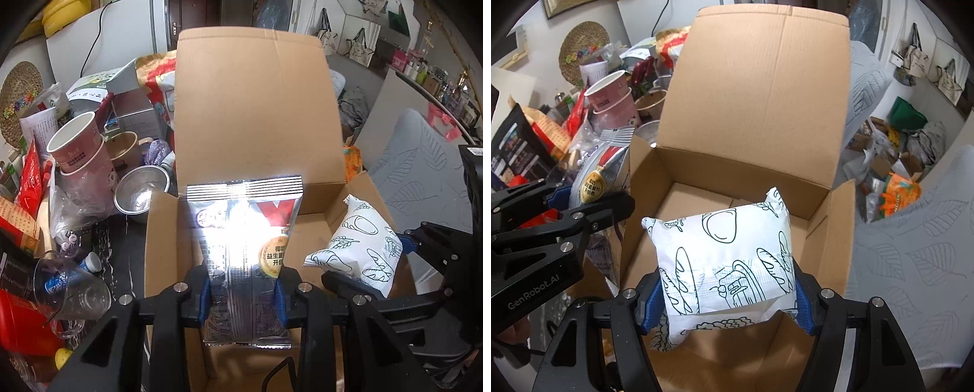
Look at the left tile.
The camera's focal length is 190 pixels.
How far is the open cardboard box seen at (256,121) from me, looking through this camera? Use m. 0.208 meters
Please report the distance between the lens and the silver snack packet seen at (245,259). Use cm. 8.6 centimeters
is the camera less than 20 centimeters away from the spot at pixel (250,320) yep
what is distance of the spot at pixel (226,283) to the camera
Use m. 0.087 meters
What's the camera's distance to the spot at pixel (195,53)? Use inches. 7.2 inches
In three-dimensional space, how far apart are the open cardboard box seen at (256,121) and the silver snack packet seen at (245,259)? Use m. 0.177 meters
